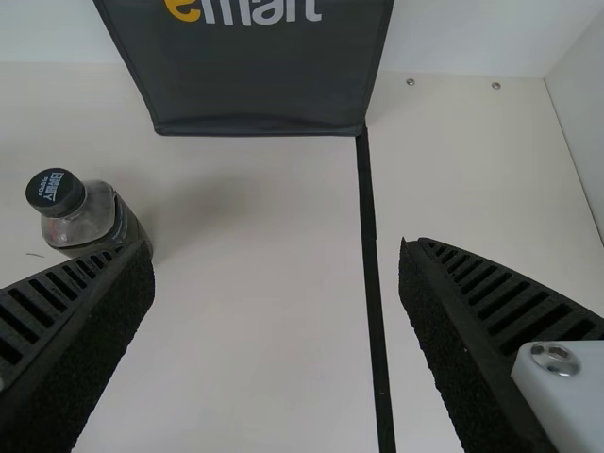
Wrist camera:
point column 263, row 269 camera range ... 17.6 in
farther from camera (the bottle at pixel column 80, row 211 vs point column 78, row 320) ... the bottle at pixel column 80, row 211
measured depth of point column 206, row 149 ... 20.4 in
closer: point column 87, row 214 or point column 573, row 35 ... point column 87, row 214
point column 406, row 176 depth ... 20.1 in
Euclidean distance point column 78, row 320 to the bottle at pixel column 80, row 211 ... 11.3 in
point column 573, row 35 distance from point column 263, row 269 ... 21.7 in
